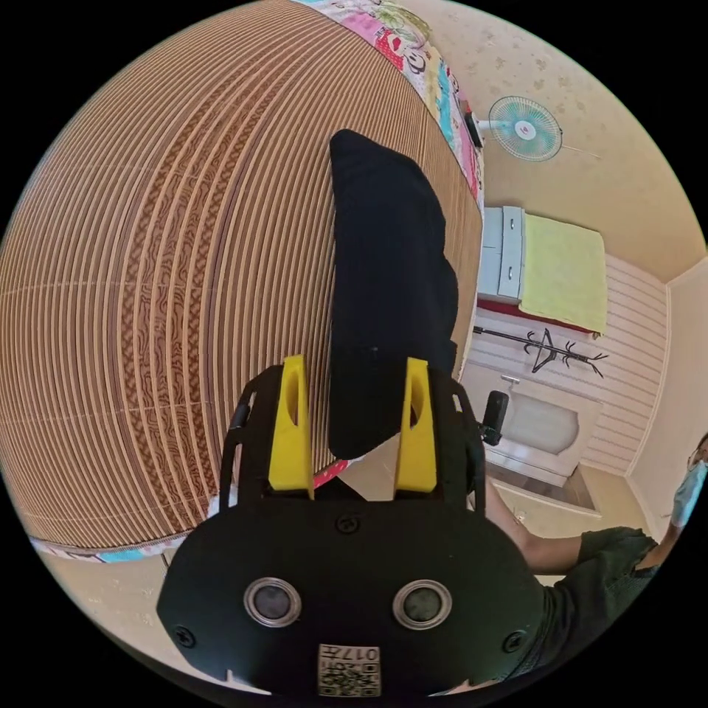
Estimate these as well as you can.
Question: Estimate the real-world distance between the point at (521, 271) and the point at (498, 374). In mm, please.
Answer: Best guess: 1133 mm.

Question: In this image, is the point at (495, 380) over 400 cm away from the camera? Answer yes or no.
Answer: no

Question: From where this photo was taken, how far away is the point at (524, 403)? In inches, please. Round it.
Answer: I'd estimate 74 in.

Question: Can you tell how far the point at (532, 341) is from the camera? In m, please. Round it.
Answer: It's 1.68 m away.

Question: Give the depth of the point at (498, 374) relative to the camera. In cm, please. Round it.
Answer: I'd estimate 204 cm.

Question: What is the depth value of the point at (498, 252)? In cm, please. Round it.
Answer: That's 155 cm.

